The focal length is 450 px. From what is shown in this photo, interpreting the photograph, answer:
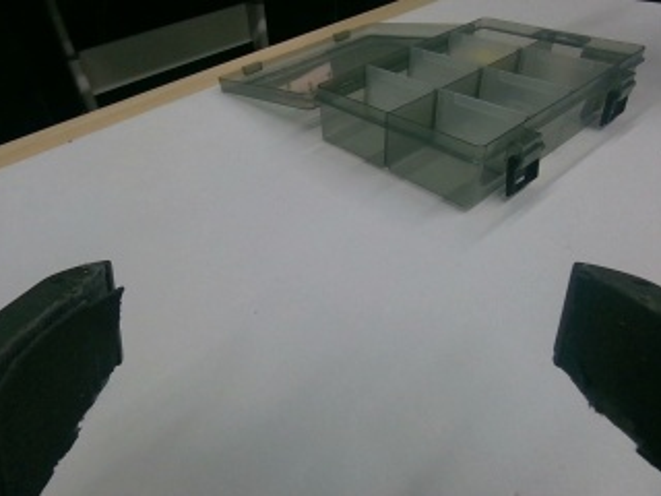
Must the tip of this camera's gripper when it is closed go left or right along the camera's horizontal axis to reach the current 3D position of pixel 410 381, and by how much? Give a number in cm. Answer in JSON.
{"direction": "right", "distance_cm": 3.1}

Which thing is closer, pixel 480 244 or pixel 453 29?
pixel 480 244

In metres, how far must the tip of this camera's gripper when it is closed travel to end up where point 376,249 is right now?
0.133

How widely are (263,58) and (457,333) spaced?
14.69 inches

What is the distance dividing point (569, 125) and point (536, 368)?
186 millimetres

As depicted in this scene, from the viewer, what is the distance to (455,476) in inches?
6.24

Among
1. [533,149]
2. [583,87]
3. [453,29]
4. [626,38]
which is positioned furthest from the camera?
[626,38]

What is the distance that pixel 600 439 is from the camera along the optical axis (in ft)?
0.548

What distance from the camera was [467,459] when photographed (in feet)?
0.533

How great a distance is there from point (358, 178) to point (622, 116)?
8.07 inches

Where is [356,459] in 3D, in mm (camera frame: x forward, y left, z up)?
(163, -9, -77)

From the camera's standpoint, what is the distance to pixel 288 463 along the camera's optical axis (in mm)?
163

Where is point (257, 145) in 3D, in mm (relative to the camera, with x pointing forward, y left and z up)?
(332, 55, 76)

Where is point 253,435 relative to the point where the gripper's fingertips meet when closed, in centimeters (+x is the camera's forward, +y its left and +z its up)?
(5.7, 3.1, -6.5)

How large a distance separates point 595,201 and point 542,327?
0.353 feet

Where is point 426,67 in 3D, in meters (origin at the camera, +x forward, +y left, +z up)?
(0.347, -0.072, 0.138)

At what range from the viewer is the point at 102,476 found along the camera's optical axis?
0.525 ft

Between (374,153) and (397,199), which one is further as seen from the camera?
(374,153)

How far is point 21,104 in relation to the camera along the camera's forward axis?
79.2cm

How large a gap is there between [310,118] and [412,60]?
0.090 m

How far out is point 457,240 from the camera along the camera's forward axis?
0.811ft

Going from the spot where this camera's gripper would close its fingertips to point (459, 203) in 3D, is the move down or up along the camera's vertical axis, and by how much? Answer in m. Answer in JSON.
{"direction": "up", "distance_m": 0.034}

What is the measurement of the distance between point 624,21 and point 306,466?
0.543 m

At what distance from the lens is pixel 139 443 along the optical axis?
16.9cm

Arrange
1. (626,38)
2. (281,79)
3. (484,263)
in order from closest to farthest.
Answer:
(484,263)
(281,79)
(626,38)

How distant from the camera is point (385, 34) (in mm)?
487
